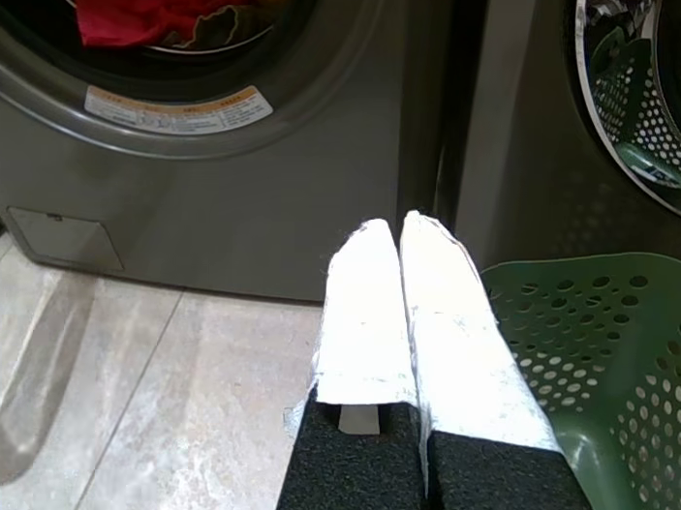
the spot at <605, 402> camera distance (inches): 30
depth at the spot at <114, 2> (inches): 32
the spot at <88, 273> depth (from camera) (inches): 41
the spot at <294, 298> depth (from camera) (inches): 38
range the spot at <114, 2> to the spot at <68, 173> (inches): 9
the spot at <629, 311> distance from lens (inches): 26
